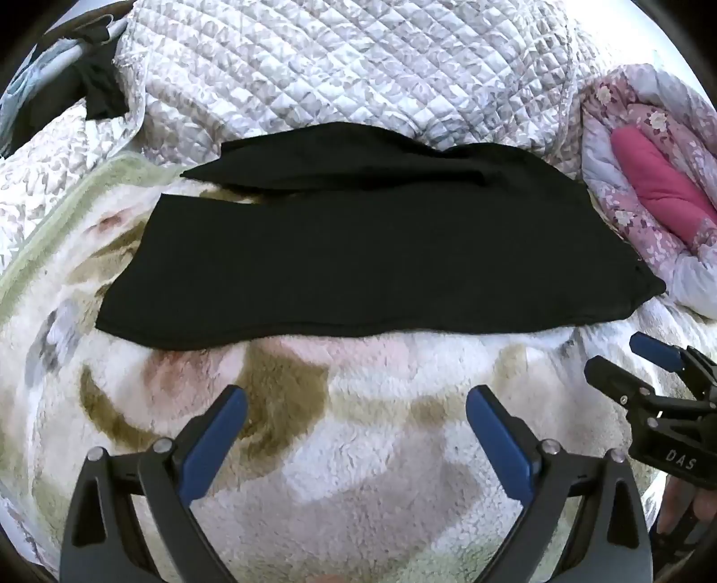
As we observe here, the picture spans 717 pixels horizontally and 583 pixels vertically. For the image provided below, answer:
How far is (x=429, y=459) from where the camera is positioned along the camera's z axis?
11.3 cm

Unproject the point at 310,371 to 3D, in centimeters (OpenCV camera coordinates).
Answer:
(-2.4, 3.3, 14.2)

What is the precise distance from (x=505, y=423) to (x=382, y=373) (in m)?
0.08

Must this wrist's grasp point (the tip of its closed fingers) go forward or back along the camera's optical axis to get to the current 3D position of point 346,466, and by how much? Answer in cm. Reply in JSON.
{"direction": "back", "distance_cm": 1.9}

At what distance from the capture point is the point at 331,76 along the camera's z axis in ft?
1.00

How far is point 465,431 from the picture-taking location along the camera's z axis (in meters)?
0.12

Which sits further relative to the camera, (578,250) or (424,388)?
(578,250)

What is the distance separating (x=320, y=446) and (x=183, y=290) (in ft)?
0.46

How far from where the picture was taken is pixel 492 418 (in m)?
0.08

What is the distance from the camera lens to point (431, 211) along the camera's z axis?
0.782 feet

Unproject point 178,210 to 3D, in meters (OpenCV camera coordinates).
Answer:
(-0.169, -0.094, 0.213)

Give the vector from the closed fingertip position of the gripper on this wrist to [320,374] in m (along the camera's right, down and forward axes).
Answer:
(-0.018, 0.000, 0.011)

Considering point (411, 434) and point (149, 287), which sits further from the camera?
point (149, 287)

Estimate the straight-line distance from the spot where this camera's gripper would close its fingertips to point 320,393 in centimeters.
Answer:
2.0

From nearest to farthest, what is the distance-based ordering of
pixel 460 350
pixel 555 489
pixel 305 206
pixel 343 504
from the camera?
pixel 555 489
pixel 343 504
pixel 460 350
pixel 305 206

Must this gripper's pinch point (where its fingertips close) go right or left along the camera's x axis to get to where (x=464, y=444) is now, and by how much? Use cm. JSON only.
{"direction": "right", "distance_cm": 5.5}

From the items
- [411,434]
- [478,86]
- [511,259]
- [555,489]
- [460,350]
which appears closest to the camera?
[555,489]

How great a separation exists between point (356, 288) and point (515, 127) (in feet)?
1.53

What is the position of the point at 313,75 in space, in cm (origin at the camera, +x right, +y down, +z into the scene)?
(-6.2, -34.6, 29.9)

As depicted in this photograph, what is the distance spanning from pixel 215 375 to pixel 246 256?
3.64 inches

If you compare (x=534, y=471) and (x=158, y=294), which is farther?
(x=158, y=294)

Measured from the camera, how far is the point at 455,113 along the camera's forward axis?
1.095ft

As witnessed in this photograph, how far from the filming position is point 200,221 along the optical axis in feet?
0.71

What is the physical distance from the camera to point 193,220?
0.21 meters

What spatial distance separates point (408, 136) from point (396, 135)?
22 mm

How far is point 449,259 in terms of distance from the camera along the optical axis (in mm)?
195

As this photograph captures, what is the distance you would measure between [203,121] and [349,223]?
32.9cm
